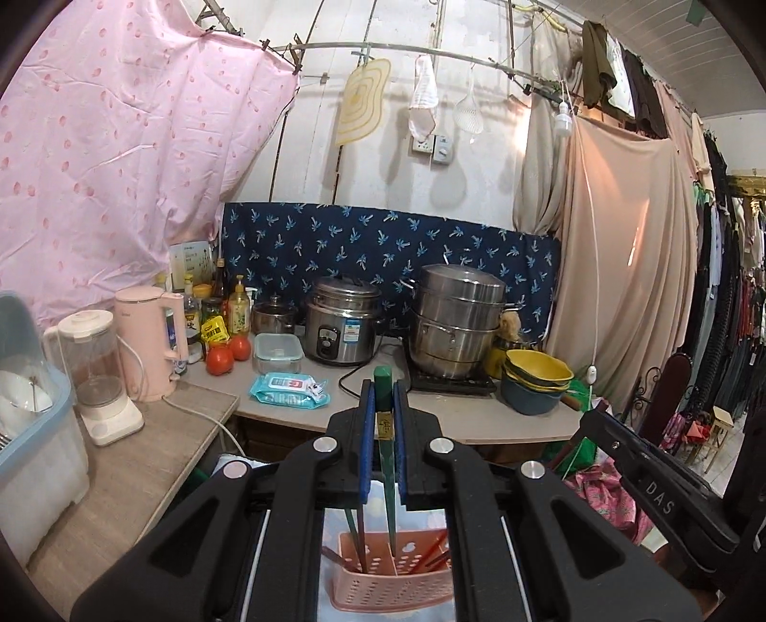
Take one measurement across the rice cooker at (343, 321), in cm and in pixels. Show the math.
Actual span ≈ 21.8 cm
Endpoints: (306, 316), (374, 326)
Span in pixels = √((374 − 306)² + (326 − 316)²) = 69 px
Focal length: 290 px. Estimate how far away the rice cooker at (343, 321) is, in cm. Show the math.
Depth = focal length × actual span / span in pixels = 290 × 21.8 / 69 = 91.6 cm
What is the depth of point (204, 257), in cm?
101.1
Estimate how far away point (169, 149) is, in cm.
64.2
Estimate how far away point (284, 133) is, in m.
1.081
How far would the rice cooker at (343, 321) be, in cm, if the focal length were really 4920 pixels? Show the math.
Depth = focal length × actual span / span in pixels = 4920 × 21.8 / 69 = 1554.4 cm
